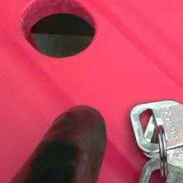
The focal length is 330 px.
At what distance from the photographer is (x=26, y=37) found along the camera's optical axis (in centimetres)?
14.4

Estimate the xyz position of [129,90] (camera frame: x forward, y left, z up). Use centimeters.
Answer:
(12.2, -1.4, 0.0)

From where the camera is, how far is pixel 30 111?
12.2 cm

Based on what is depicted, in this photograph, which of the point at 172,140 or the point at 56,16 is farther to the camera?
the point at 56,16

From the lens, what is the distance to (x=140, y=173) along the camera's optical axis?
11.0cm

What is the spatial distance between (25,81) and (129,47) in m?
0.042

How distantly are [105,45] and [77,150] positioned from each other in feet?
0.226

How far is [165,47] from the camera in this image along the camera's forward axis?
0.130 m

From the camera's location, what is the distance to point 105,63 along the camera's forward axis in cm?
12.9

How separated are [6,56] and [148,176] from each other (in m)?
0.071

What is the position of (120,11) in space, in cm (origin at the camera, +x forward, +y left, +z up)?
(14.0, -1.2, 3.3)

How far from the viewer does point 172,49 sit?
0.129 meters

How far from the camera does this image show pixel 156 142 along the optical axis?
11.4 cm

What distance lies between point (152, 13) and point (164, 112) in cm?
4.5

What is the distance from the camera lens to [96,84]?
12.5 centimetres

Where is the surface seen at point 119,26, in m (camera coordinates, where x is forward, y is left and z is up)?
(0.136, -0.011, 0.026)

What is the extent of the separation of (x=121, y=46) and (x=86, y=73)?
0.71 inches

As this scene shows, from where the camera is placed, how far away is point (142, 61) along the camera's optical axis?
12.8cm

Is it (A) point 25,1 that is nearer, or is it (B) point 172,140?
(B) point 172,140

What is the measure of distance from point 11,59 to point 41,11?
30 millimetres
